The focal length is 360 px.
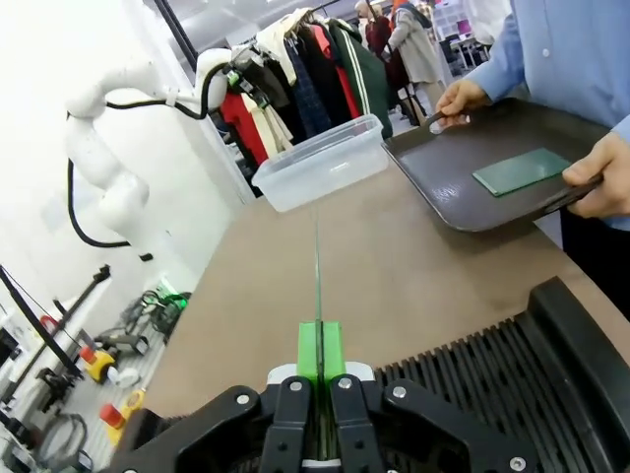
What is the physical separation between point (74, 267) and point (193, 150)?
3.192 feet

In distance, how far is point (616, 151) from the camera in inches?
9.85

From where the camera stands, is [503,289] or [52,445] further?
[52,445]

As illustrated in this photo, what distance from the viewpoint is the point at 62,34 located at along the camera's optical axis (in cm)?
148.4

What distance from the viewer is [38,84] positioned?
158.6cm

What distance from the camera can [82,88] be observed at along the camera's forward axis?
29.46 inches

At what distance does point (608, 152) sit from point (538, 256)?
145 mm

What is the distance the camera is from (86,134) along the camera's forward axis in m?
0.805

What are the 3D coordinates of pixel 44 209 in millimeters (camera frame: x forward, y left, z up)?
(1615, 1556, 202)

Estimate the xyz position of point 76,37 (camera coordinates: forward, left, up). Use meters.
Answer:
(1.507, 1.426, 1.228)

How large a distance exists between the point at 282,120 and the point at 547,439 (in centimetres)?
198.4

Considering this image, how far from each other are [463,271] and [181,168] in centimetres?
187.7

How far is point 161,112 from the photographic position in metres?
1.792

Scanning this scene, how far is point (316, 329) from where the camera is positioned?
0.141 meters

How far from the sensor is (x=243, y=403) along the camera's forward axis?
9.6 centimetres

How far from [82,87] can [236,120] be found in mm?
1375

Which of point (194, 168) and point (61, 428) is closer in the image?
point (61, 428)

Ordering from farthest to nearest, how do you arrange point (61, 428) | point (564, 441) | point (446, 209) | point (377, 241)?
point (61, 428)
point (377, 241)
point (446, 209)
point (564, 441)

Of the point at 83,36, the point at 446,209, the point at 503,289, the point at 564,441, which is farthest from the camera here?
the point at 83,36

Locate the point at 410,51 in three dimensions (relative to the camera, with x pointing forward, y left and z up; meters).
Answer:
(2.720, -0.831, 1.684)

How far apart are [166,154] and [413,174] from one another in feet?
5.754

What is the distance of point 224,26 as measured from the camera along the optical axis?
15.577ft

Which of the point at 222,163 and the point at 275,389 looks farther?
the point at 222,163
